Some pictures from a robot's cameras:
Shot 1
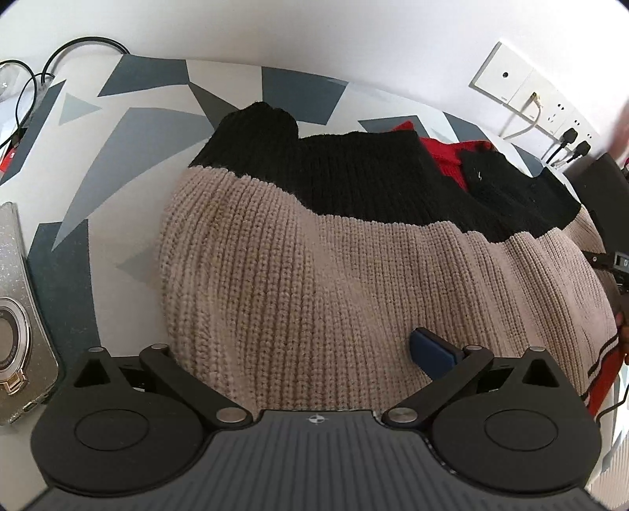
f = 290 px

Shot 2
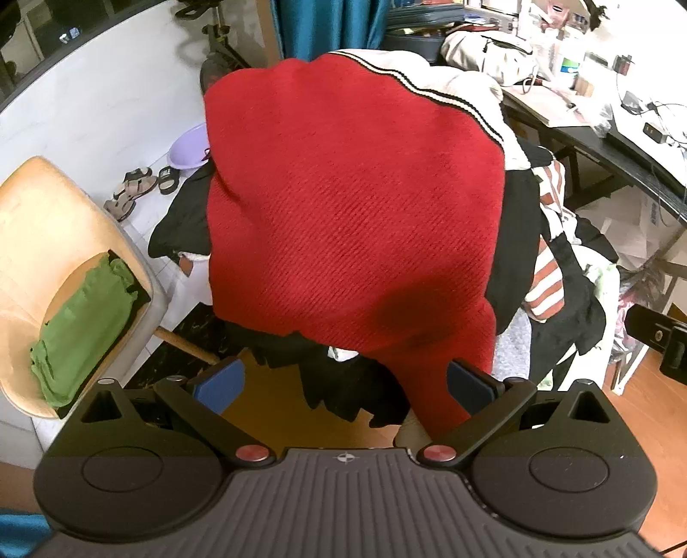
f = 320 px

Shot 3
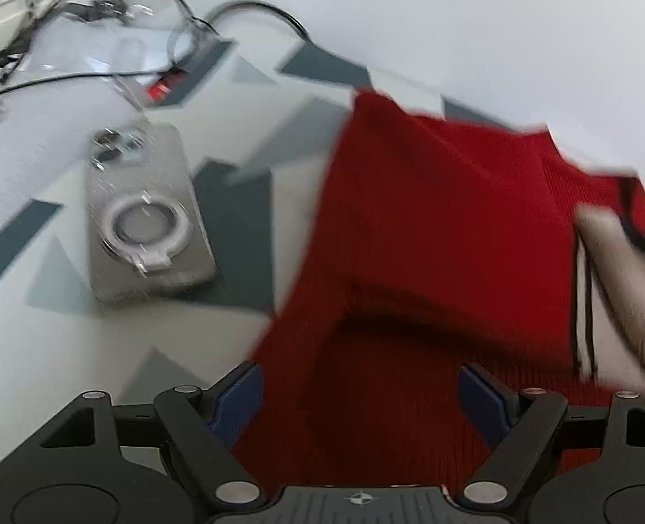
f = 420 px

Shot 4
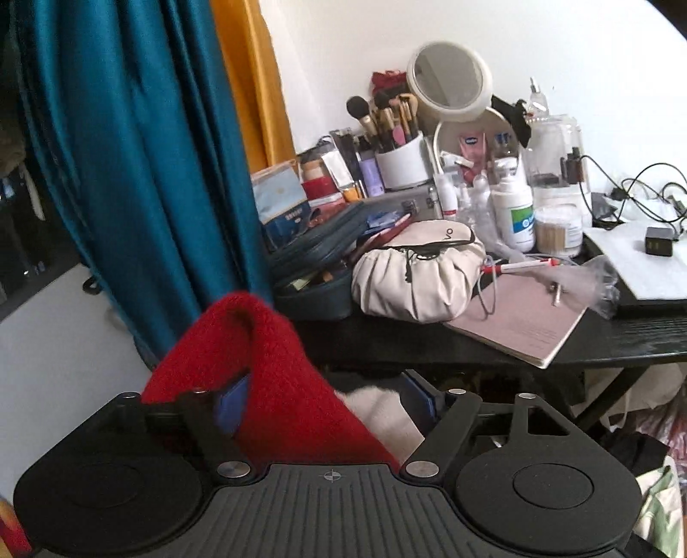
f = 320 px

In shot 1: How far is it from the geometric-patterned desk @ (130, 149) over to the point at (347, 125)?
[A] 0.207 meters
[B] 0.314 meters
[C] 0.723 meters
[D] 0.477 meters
A
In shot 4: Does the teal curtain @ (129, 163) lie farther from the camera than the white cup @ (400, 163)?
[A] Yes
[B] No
B
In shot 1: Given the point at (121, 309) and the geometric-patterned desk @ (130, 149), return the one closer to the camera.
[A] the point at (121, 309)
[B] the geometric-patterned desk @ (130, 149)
A
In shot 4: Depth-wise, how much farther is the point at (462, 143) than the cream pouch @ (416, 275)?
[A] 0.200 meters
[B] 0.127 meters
A
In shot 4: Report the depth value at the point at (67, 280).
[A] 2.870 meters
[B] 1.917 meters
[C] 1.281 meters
C
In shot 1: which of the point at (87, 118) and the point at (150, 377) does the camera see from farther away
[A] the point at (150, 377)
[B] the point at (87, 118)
B
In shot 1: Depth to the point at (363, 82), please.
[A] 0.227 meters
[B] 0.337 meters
B
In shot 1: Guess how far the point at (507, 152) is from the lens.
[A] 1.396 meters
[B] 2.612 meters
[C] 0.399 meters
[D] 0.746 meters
C
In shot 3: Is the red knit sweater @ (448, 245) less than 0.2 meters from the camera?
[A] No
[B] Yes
A
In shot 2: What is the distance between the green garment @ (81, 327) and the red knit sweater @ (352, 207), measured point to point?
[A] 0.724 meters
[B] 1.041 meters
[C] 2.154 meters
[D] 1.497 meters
A
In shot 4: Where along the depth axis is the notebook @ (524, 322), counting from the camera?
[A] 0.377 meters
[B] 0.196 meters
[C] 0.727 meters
A
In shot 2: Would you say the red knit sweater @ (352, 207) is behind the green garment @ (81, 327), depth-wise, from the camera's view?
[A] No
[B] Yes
A
